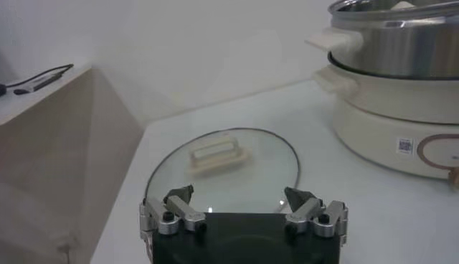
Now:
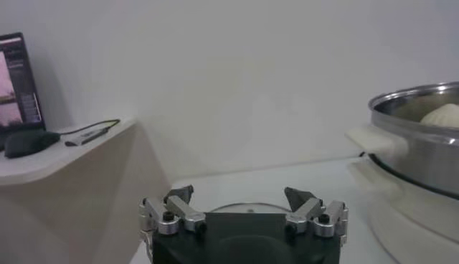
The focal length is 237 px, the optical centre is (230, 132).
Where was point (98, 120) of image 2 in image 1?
[47, 68]
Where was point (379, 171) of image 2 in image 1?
[338, 72]
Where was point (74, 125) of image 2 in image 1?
[19, 78]
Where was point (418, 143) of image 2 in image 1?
[373, 34]
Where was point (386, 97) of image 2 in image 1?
[344, 2]
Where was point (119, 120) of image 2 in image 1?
[72, 65]
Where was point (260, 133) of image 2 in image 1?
[226, 63]
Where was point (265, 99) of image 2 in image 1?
[226, 25]
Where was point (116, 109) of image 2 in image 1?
[66, 54]
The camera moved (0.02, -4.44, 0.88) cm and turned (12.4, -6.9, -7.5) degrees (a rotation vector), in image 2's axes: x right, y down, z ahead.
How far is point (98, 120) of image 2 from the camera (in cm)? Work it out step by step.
In image 1: (47, 68)
Lens distortion: small
Corrected for the turn = (47, 68) rotated by (-12.4, 6.9, 7.5) degrees = (100, 105)
Disparity in y = 105 − 120 = -15 px
Pixels from centre = 105 − 132 = -27 px
Depth = (focal length × move down − pixels from centre × move ahead) / disparity = (237 × (-4.44) − (-27) × 0.88) / (-15) = (-1052.28 − (-23.76)) / (-15) = -1028.52 / (-15) = 68.6 cm
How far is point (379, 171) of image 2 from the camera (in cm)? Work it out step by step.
In image 1: (338, 72)
Lens distortion: small
Corrected for the turn = (338, 72) rotated by (-12.4, 6.9, 7.5) degrees = (375, 139)
Disparity in y = 139 − 171 = -32 px
Pixels from centre = 139 − 132 = 7 px
Depth = (focal length × move down − pixels from centre × move ahead) / disparity = (237 × (-4.44) − 7 × 0.88) / (-32) = (-1052.28 − 6.16) / (-32) = -1058.44 / (-32) = 33.1 cm
